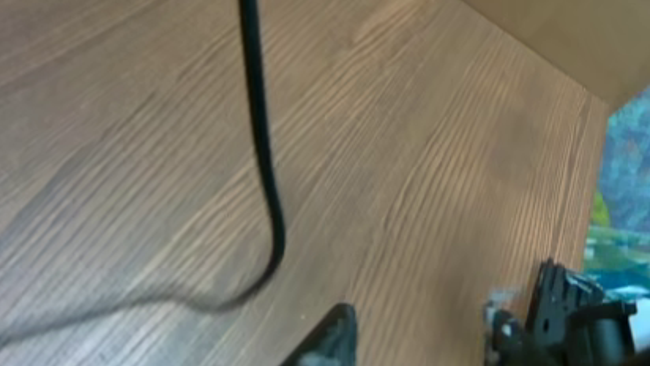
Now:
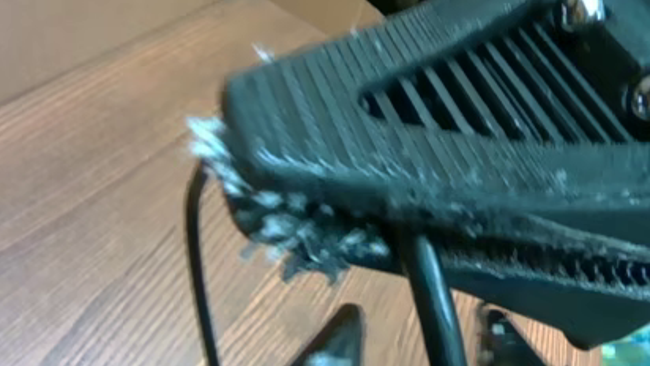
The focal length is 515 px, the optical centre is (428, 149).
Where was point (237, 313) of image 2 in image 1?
[219, 184]
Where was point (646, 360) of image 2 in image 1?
[622, 263]
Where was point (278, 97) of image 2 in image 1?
moved
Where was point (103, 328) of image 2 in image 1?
[79, 189]
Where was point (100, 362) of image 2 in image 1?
[76, 221]
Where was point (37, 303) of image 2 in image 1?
[6, 159]
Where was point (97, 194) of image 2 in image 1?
[67, 53]
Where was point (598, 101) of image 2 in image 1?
moved
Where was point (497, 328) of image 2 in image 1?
on the gripper
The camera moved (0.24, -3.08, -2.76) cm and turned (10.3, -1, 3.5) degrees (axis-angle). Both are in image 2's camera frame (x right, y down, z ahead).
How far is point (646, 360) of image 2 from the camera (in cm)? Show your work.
In image 1: (622, 263)
Lens distortion: small
Corrected for the turn = (622, 263) rotated by (-10.3, 1, -3.5) degrees = (654, 353)
Parallax in x = 654 − 646 = 8 px, too small to triangulate
Depth ≈ 110.7 cm
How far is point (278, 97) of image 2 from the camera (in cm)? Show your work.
In image 1: it moved, so can't triangulate
Depth ≈ 6.4 cm
